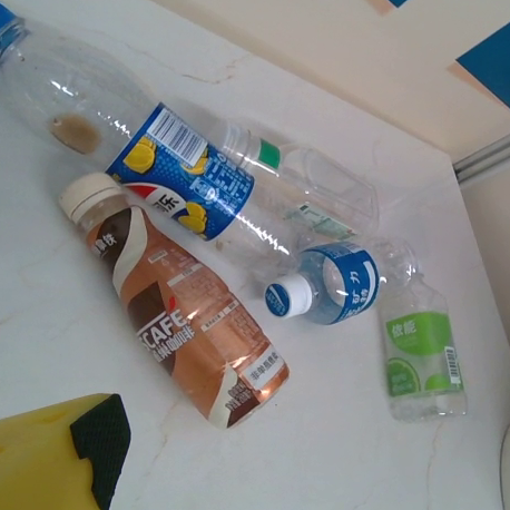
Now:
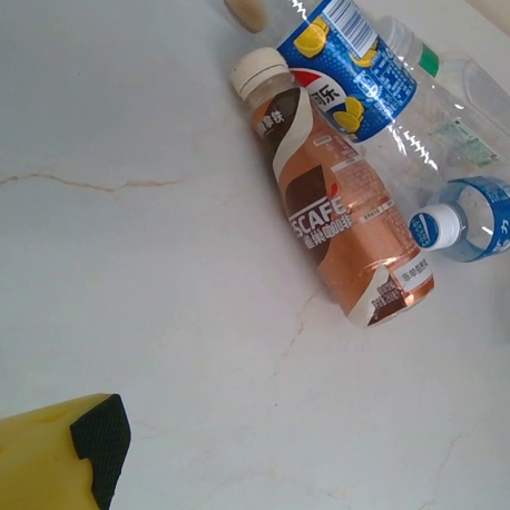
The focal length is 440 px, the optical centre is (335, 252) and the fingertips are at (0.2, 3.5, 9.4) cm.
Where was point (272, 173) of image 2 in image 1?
[114, 291]
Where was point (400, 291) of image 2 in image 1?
[251, 390]
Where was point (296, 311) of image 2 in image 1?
[158, 423]
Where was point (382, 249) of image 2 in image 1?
[227, 354]
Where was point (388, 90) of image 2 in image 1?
[225, 191]
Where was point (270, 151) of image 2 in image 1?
[109, 270]
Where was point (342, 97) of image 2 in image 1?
[182, 203]
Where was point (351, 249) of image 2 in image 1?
[197, 358]
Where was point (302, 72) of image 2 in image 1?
[138, 186]
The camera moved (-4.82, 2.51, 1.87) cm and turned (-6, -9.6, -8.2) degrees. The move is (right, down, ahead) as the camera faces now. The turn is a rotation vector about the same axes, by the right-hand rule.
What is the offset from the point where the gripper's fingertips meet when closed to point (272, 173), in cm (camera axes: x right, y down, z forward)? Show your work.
Match in image 1: (114, 291)
Lens distortion: small
Without the rotation = (114, 291) rotated by (6, 9.6, 8.2) degrees = (200, 219)
Parallax in x = 200 - 272 = -72 px
Pixels from centre = 200 - 335 = -135 px
Depth = (focal length × move right - pixels from centre × move ahead) / parallax = (440 × (-4.82) - (-135) × 1.87) / (-72) = (-2120.8 - (-252.45)) / (-72) = -1868.35 / (-72) = 25.9 cm
Right of the camera = (x - centre x) × depth / focal length = (272 - 335) × 25.9 / 440 = -3.7 cm
Down from the camera = (y - centre y) × depth / focal length = (173 - 252) × 25.9 / 440 = -4.7 cm
From the fingertips = (right, down, depth) - fingertips = (-3.7, -4.7, 25.9) - (0.2, 3.5, 9.4) = (-3.9, -8.2, 16.5) cm
Is that point where the fingertips would close? no
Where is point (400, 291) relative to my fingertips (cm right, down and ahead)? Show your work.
Match in image 1: (251, 390)
Lens distortion: small
Without the rotation = (251, 390) rotated by (6, 9.6, 8.2) degrees = (312, 331)
Parallax in x = 312 - 400 = -88 px
Pixels from centre = 312 - 335 = -23 px
Depth = (focal length × move right - pixels from centre × move ahead) / parallax = (440 × (-4.82) - (-23) × 1.87) / (-88) = (-2120.8 - (-43.01)) / (-88) = -2077.79 / (-88) = 23.6 cm
Right of the camera = (x - centre x) × depth / focal length = (400 - 335) × 23.6 / 440 = 3.5 cm
Down from the camera = (y - centre y) × depth / focal length = (291 - 252) × 23.6 / 440 = 2.1 cm
From the fingertips = (right, down, depth) - fingertips = (3.5, 2.1, 23.6) - (0.2, 3.5, 9.4) = (3.3, -1.4, 14.2) cm
Is that point where the fingertips would close? no
